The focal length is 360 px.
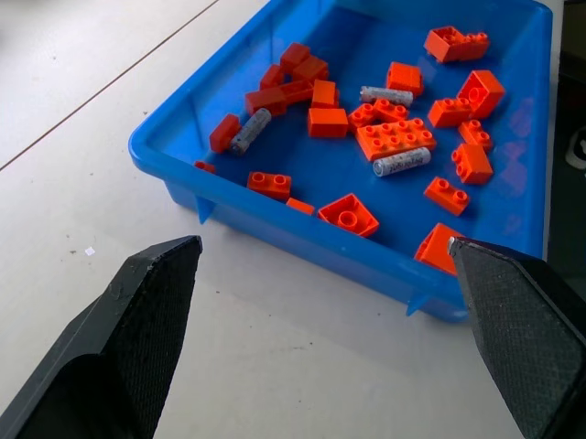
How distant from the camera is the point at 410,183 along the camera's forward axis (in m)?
0.271

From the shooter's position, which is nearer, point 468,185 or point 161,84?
point 468,185

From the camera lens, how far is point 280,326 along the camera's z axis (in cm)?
20.8

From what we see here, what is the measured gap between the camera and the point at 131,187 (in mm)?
248

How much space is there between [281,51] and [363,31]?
0.111 metres

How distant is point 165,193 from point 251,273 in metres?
0.085

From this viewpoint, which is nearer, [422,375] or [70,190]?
[422,375]

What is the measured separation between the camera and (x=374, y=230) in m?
0.235

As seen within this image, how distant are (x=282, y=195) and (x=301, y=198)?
15mm

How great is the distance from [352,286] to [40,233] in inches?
7.72

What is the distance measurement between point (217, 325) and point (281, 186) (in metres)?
0.099

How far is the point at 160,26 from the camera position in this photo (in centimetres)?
35.0

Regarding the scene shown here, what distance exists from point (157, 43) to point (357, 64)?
190mm

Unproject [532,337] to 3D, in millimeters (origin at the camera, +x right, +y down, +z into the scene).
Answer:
(45, 22, 66)

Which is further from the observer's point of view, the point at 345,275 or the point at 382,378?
the point at 345,275

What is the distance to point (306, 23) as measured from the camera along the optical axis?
353 millimetres

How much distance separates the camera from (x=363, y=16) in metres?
0.394

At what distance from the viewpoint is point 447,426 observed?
7.36 inches

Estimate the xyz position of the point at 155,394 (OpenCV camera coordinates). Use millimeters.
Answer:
(-27, 34, 69)

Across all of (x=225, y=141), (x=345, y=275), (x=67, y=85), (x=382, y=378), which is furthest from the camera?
(x=67, y=85)

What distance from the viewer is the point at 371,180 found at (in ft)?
0.883

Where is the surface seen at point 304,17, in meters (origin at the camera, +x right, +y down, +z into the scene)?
(0.011, -0.199, 0.344)

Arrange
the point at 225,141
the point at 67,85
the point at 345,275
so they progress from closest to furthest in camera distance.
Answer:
the point at 345,275 → the point at 225,141 → the point at 67,85
